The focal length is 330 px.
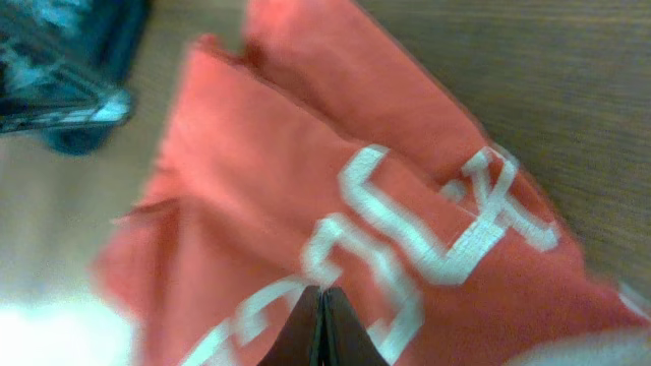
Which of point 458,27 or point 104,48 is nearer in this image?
point 458,27

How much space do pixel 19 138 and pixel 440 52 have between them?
77.0cm

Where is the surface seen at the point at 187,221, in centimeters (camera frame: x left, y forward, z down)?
(7.1, 17.4, 2.1)

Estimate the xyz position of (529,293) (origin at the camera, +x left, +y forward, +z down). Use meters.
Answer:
(-0.056, 0.088, 0.030)

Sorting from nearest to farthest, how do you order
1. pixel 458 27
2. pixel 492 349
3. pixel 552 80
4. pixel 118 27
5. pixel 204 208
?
pixel 492 349 < pixel 552 80 < pixel 458 27 < pixel 204 208 < pixel 118 27

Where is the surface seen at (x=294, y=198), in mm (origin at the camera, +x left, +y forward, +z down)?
(11, 128, 6)

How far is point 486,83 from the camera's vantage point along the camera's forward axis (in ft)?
0.42

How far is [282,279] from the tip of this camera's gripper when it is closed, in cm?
3.8

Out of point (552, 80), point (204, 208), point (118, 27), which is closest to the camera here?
point (552, 80)

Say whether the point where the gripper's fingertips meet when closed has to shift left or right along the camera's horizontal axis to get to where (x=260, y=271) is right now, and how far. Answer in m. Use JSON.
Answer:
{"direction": "left", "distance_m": 0.025}

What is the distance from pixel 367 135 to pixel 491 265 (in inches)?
2.43

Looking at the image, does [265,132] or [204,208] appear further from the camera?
[204,208]

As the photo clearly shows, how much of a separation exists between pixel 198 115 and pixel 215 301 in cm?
8.9

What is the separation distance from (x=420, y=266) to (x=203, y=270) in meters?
0.10

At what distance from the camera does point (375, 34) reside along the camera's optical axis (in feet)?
0.47

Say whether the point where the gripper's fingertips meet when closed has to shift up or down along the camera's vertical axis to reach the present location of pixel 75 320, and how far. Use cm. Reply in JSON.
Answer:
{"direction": "down", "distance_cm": 10.6}

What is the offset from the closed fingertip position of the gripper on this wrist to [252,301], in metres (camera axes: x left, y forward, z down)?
(0.028, 0.039, 0.014)

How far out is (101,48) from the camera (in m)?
0.33

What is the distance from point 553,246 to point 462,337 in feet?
0.13

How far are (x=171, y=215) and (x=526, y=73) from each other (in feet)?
0.59

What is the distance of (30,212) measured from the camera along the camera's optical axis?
0.49 m

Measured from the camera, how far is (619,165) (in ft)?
0.33

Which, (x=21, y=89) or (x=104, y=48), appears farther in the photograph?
(x=104, y=48)

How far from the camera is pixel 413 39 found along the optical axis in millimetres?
151

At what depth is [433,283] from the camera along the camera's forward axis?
0.311ft

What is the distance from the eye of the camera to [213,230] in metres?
0.16

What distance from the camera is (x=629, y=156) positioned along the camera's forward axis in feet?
0.33
